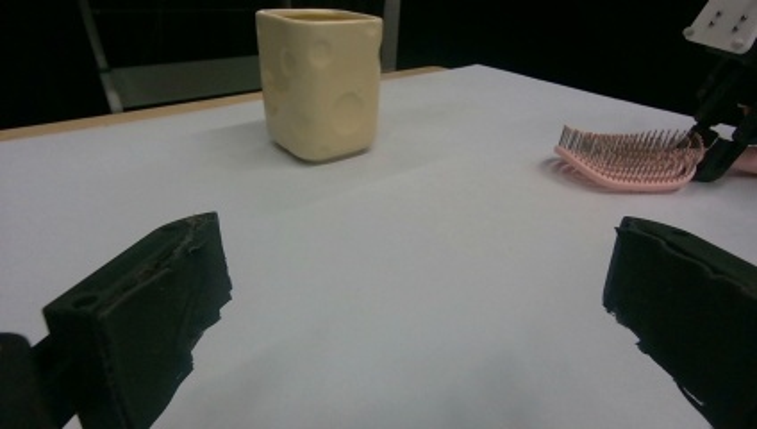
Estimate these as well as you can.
Operator: Does the pink hairbrush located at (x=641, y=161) lie within pixel columns width / 2 to width?
Robot: yes
Operator: Trimming the picture from its left side, which would disappear sooner: the cup or the pink hairbrush?
Robot: the cup
